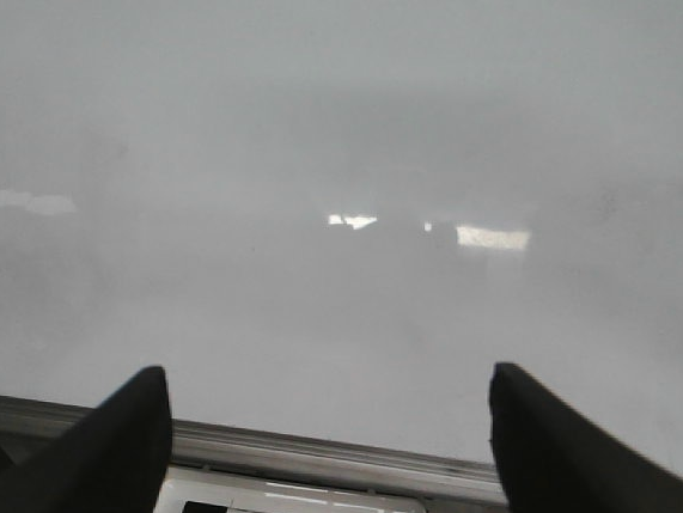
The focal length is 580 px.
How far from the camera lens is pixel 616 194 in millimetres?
266

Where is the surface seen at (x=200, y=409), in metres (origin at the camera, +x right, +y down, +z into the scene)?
(-0.072, 0.078, 0.301)

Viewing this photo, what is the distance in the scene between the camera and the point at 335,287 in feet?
0.935

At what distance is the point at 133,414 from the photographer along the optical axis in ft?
0.300

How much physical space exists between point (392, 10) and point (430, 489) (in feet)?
0.744

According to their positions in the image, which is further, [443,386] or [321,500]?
[321,500]

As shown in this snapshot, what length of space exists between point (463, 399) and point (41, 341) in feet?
0.712

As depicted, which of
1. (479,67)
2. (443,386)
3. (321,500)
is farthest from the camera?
(321,500)

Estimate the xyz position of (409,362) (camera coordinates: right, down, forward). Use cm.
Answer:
(3.3, 5.2, 28.7)

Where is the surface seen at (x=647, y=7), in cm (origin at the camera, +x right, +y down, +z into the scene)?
(13.1, -10.7, 25.3)

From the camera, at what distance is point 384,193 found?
276 millimetres

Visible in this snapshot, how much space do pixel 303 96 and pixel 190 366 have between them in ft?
0.478

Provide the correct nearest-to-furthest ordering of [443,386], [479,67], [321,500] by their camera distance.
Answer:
[479,67], [443,386], [321,500]

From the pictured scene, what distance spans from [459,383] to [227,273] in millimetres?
125

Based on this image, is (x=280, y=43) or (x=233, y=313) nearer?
(x=280, y=43)

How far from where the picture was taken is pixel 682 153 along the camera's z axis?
26.0 cm

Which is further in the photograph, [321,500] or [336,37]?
[321,500]

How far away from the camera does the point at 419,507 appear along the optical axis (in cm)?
42.0

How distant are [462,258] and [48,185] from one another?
20.7cm

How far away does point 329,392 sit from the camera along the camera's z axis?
0.293 meters

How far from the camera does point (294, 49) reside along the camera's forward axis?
27.2 cm

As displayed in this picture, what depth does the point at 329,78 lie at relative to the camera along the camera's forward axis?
0.272 meters

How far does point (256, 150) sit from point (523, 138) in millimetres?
124
